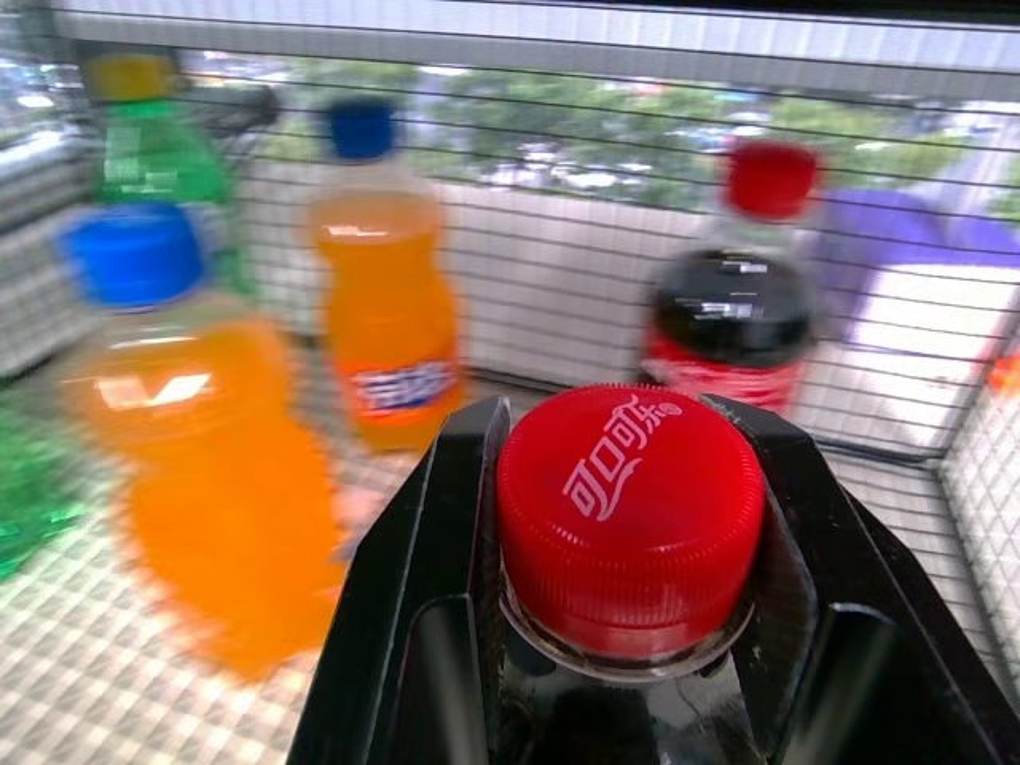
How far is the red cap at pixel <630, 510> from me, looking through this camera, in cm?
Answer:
6.6
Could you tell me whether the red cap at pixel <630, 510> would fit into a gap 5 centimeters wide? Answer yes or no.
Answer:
yes
